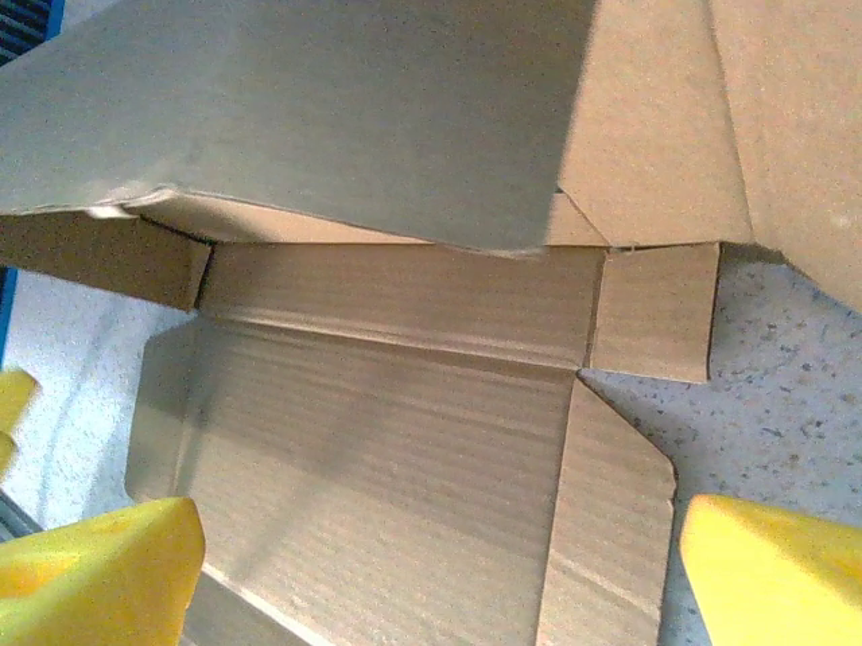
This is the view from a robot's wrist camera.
The box at (402, 464): left or right of the hand? -> left
Along the approach direction, how far is the box at (402, 464) past the fingertips in inches? Just the number. -> 5.0
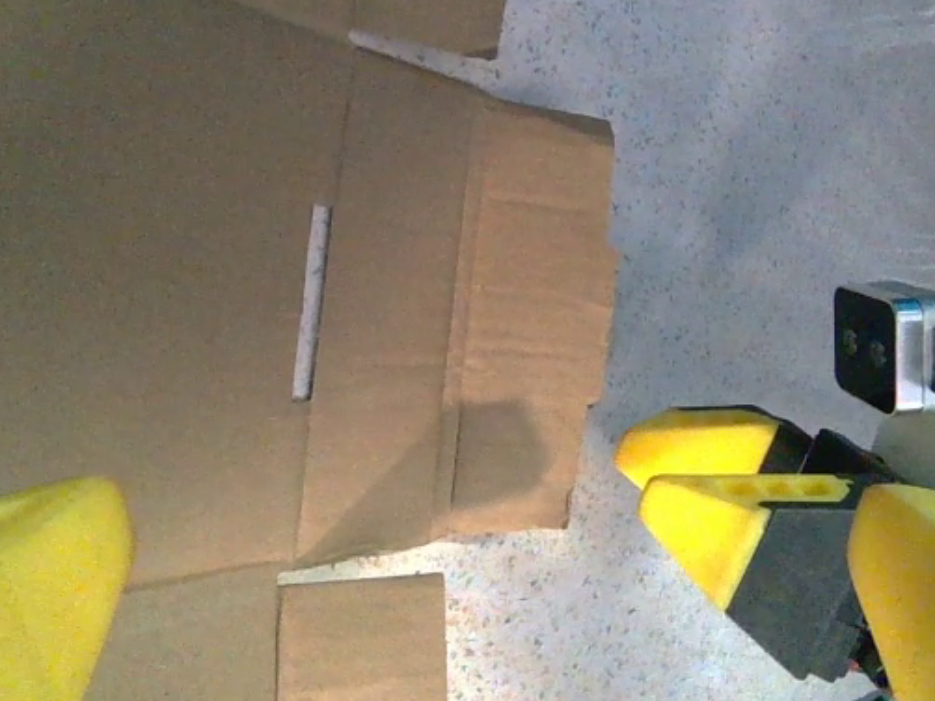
The cardboard at (358, 642): left or right of the hand? -> left
Along the approach direction, how far is the cardboard at (358, 642) past the fingertips in inches? Just the number. -> 3.2
